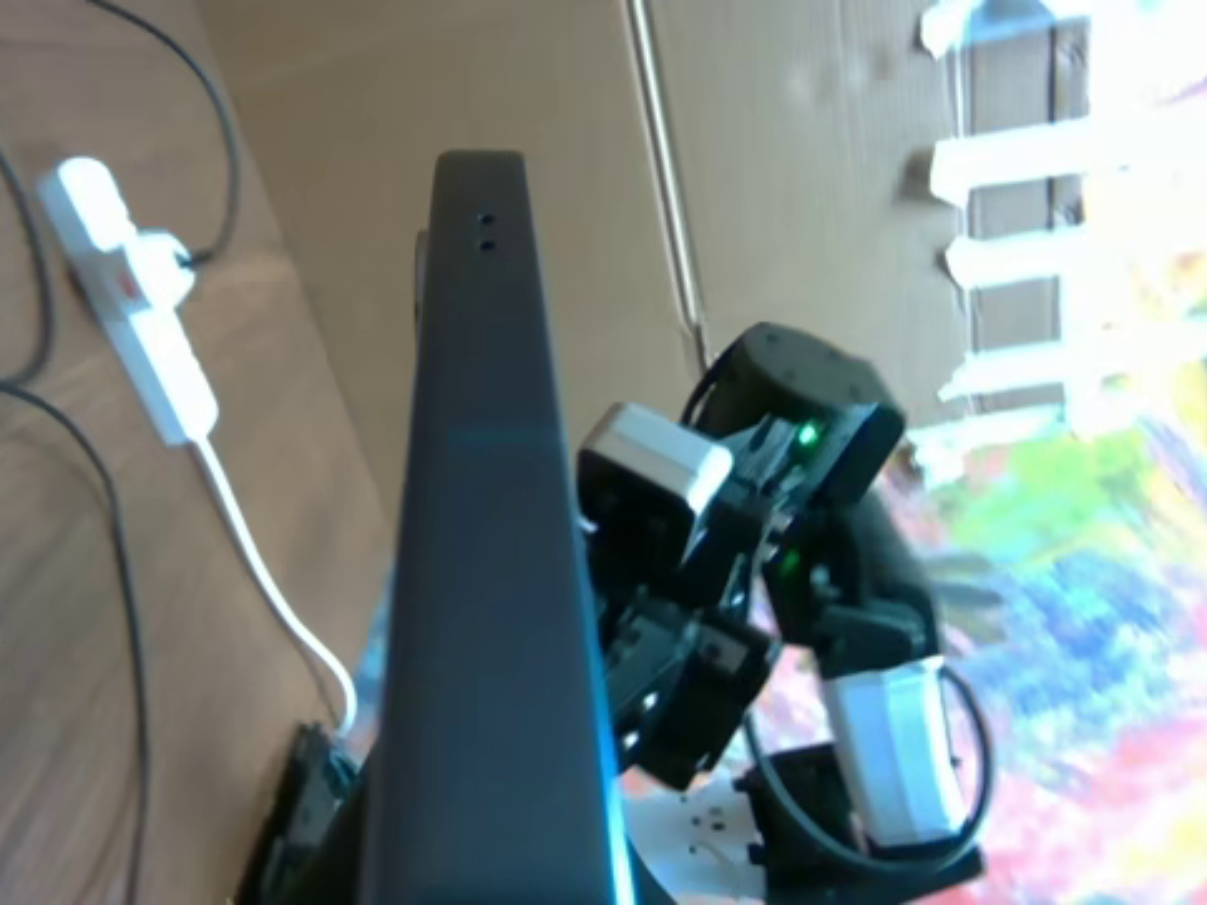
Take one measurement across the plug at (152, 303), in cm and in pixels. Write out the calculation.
Physical size ≈ 20.9 cm
Opposite edges: (76, 158), (215, 423)
Size in the image = √((215 - 76)² + (423 - 158)²) = 299 px
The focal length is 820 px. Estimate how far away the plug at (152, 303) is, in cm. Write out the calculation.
Distance = focal length · physical size / size in the image = 820 · 20.9 / 299 = 57.3 cm
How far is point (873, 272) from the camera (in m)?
0.930
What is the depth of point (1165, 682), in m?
1.164
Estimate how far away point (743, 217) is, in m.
0.912
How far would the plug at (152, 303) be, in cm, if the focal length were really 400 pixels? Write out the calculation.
Distance = focal length · physical size / size in the image = 400 · 20.9 / 299 = 28.0 cm
